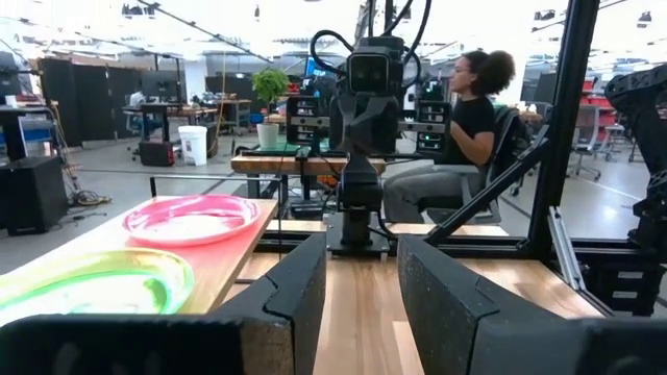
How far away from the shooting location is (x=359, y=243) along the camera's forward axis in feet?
2.21

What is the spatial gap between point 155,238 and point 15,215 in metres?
3.34

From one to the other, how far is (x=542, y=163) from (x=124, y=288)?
2.210 feet

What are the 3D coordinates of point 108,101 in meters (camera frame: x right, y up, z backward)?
(-3.498, 1.362, -5.144)

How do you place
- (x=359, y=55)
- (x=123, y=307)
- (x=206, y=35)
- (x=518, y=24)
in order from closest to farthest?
(x=123, y=307) < (x=359, y=55) < (x=518, y=24) < (x=206, y=35)

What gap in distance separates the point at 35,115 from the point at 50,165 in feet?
3.22

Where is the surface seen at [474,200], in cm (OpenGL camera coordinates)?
(26.7, -2.0, -64.8)

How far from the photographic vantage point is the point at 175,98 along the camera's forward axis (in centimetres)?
515.4

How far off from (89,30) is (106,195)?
9.309 ft

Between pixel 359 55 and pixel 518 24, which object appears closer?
pixel 359 55

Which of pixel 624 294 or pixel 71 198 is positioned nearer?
pixel 624 294

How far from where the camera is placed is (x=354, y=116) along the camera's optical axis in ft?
1.20

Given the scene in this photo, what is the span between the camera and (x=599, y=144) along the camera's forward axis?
494.7cm

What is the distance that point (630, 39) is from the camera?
447.3 centimetres

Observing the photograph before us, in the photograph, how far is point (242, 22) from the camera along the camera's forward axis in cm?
478.0

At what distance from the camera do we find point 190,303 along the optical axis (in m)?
0.27

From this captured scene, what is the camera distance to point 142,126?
5224 mm
